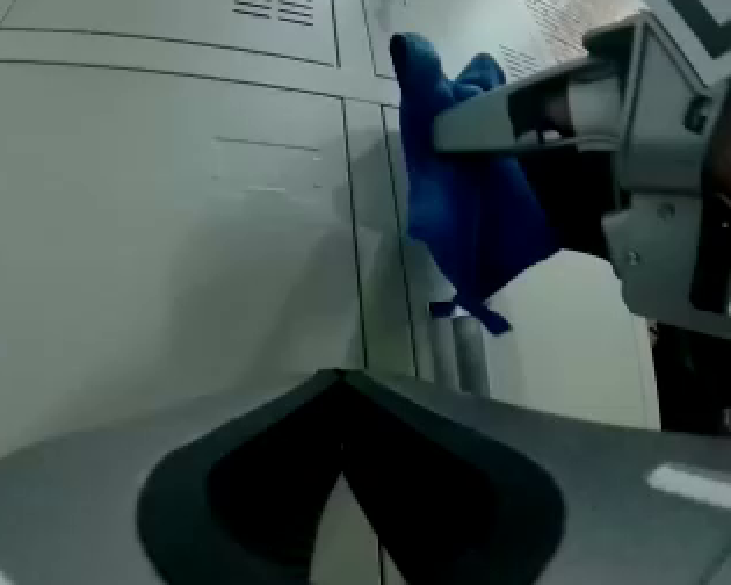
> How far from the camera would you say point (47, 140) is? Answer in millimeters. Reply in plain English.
The camera is separated from point (47, 140) by 141 millimeters.
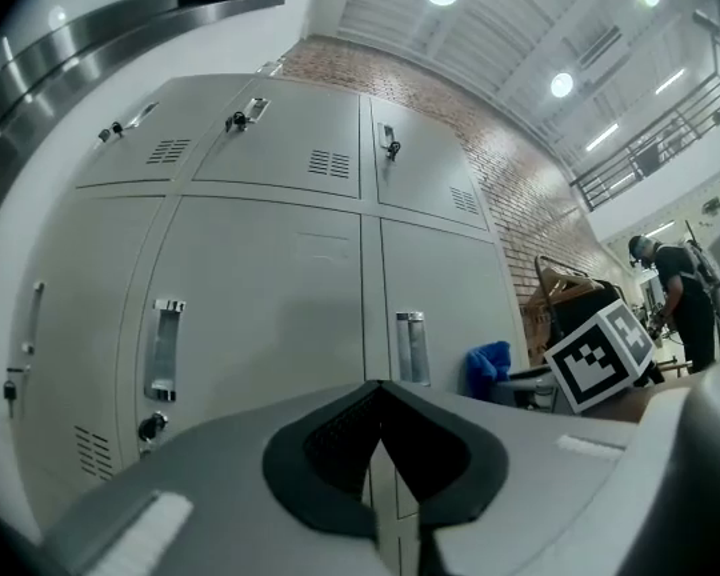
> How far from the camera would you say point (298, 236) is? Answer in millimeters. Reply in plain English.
The camera is separated from point (298, 236) by 253 millimeters.
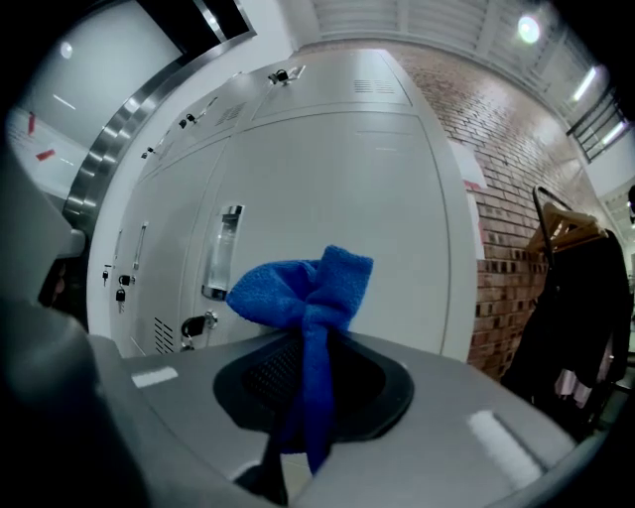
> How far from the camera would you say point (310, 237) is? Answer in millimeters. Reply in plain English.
The camera is separated from point (310, 237) by 129 millimeters.
